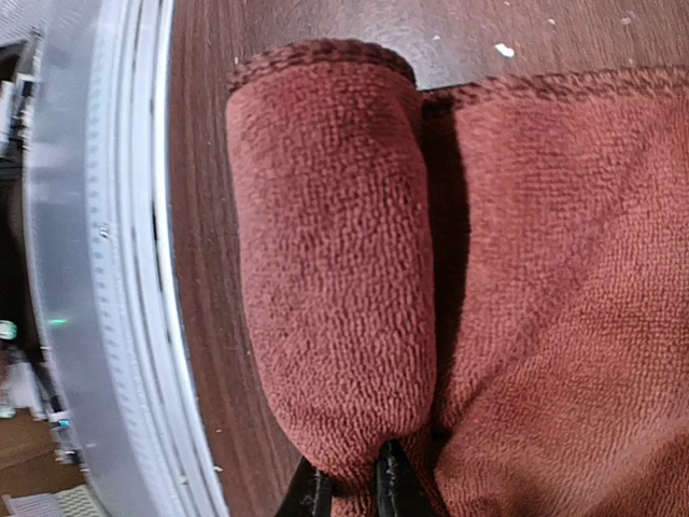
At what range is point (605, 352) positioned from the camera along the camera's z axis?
0.212ft

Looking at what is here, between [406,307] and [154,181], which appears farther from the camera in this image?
[154,181]

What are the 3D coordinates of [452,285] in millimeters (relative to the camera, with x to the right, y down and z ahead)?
(23, 7, 79)

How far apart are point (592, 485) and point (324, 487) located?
0.212ft

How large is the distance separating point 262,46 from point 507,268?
0.375 feet

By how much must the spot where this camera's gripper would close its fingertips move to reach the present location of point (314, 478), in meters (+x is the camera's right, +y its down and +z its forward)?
(-0.009, -0.006, -0.023)

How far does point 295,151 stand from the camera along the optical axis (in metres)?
0.063

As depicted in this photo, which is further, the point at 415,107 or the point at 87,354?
the point at 87,354

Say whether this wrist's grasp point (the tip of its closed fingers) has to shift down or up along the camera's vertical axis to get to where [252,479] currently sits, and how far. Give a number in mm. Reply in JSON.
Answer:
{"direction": "down", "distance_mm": 59}

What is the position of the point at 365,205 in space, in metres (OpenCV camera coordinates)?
(0.003, -0.009, 0.064)

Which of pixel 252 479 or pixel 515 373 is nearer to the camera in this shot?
pixel 515 373

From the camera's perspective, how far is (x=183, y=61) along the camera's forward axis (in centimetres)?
14.8

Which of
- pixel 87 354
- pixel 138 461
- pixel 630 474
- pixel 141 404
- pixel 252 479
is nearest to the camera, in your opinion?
pixel 630 474

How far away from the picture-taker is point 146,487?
0.855 ft

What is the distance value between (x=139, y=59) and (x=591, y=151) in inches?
9.07

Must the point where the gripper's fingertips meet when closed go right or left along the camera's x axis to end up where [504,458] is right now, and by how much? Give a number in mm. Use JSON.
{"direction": "right", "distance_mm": 36}

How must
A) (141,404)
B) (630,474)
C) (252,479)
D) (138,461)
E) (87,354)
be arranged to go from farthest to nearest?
(87,354)
(138,461)
(141,404)
(252,479)
(630,474)

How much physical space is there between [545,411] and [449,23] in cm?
10.2

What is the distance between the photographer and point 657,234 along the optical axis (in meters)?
0.058

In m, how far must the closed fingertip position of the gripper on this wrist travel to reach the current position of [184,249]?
0.118

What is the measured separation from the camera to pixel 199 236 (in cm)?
15.1

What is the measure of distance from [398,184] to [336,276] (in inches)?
0.79

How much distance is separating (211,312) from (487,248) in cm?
12.2

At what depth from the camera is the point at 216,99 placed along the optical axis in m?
0.136

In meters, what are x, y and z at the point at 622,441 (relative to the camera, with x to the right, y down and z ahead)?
(0.063, 0.042, 0.060)

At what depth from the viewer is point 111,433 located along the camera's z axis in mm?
289

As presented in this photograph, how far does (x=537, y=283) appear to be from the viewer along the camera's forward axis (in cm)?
7.2
